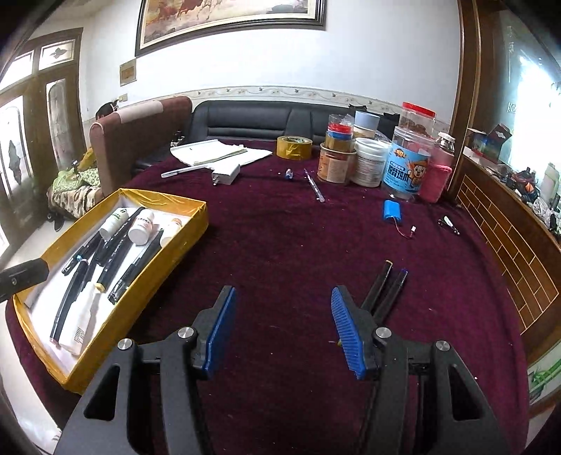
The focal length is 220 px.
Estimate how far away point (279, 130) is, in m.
1.396
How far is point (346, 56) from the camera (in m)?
1.150
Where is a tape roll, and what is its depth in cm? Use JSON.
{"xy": [294, 147], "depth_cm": 57.2}
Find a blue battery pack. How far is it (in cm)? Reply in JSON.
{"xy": [392, 211], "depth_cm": 37.8}
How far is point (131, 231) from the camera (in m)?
0.262
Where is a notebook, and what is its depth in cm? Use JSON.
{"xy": [207, 150], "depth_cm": 61.6}
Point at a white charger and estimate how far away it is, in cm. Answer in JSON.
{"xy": [226, 174], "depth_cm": 43.4}
